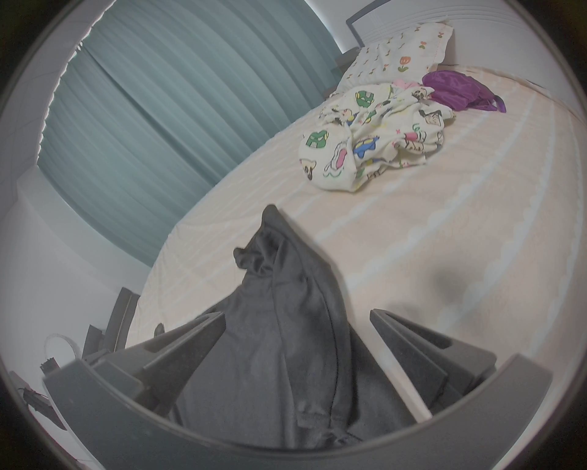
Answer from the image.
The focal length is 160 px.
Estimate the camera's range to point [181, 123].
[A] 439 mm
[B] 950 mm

B

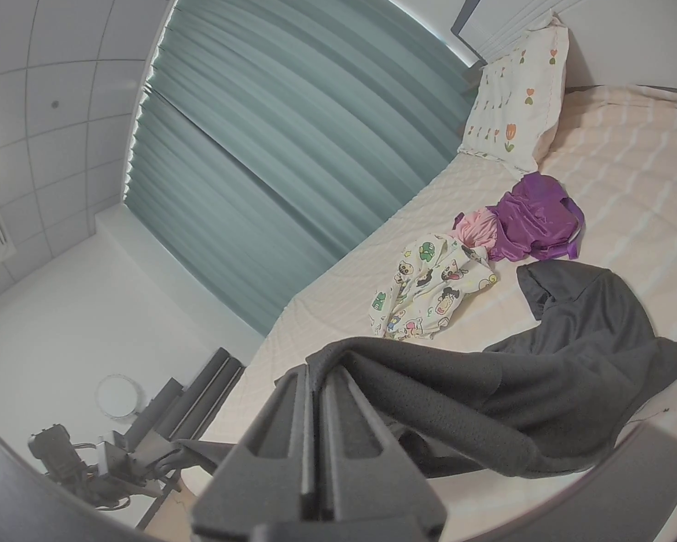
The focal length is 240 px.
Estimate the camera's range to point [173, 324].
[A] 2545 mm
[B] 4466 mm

A

